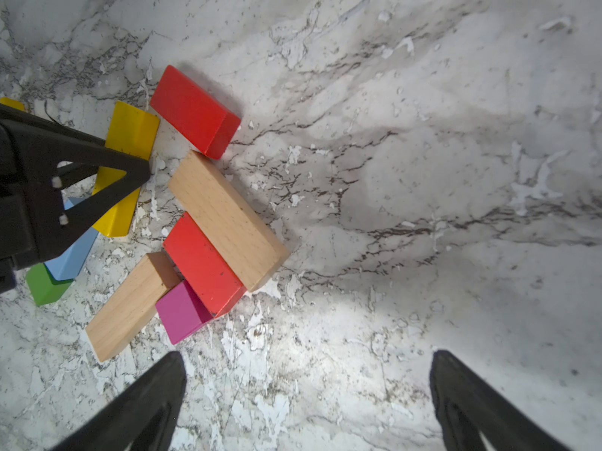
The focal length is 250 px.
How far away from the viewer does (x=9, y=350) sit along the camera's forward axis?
0.862 ft

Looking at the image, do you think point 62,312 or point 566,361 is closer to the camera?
point 566,361

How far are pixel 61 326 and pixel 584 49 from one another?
1.304 feet

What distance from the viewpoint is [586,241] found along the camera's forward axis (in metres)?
0.11

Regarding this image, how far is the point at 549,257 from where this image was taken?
113 mm

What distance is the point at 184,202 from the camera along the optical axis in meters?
0.17

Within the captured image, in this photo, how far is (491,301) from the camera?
0.12 m

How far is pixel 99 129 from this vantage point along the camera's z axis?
0.21 meters

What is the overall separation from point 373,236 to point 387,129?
0.05m

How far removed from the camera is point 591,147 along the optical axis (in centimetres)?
10.8

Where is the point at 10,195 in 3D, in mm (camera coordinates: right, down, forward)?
(-135, -13, 118)

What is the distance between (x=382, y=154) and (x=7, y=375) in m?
0.41

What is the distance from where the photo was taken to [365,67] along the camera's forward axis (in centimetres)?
13.9

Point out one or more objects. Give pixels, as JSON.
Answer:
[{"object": "yellow bar", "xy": [130, 149]}]

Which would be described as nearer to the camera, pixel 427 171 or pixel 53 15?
pixel 427 171

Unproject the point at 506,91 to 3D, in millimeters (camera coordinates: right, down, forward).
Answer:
(96, -58, 118)

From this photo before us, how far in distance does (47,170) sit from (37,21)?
0.24 metres

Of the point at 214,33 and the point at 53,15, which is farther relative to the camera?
the point at 53,15
